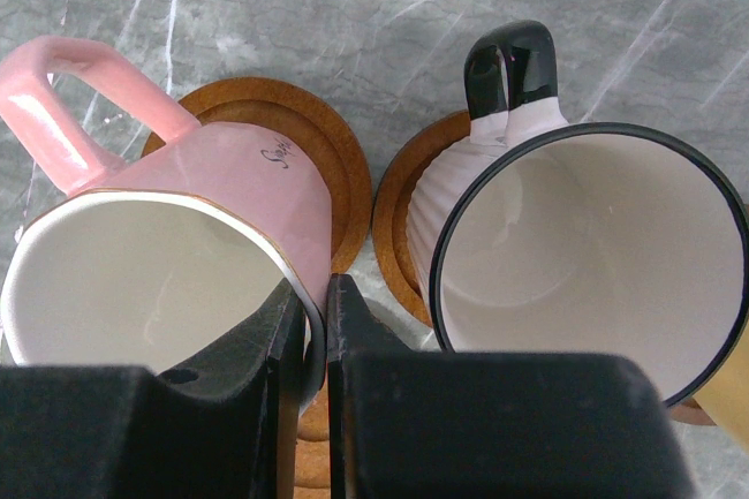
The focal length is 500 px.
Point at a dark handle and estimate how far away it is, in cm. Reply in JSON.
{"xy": [512, 52], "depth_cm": 13.7}
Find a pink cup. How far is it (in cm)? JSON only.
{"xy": [152, 262], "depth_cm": 17.1}
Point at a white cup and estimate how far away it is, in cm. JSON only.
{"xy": [580, 225], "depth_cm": 23.1}
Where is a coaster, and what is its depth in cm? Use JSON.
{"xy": [264, 101], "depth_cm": 22.3}
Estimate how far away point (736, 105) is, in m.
0.23
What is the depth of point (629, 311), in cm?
17.8
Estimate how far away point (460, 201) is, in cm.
13.5
